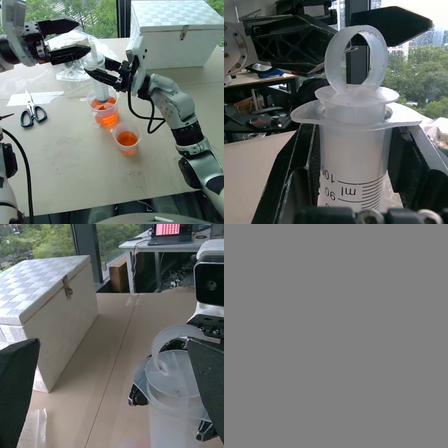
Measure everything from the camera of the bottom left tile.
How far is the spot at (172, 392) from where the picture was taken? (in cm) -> 12.4
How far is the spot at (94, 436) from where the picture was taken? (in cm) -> 31.3
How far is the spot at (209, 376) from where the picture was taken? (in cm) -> 8.6
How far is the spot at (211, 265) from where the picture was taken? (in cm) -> 15.1
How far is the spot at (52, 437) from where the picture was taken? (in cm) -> 31.3
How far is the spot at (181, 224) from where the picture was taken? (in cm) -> 138.3
